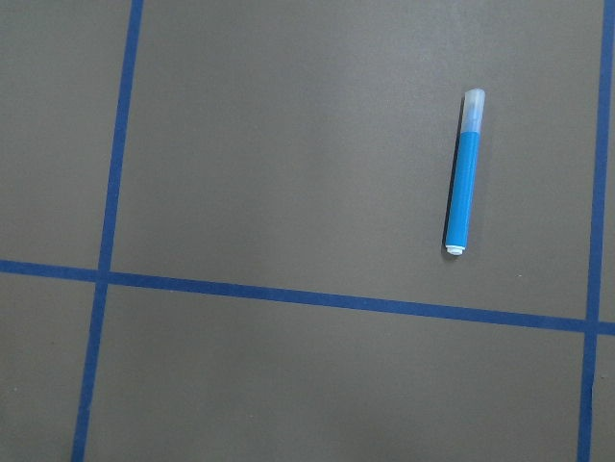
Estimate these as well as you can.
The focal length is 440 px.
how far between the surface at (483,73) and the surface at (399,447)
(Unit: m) approx. 0.310 metres
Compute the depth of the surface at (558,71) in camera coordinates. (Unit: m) approx. 0.368 metres
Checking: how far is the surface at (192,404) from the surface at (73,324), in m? approx. 0.116 metres
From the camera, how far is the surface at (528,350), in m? approx. 0.350 metres
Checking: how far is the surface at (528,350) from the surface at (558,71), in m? approx. 0.230 metres
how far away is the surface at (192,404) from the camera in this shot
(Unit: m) approx. 0.352 metres
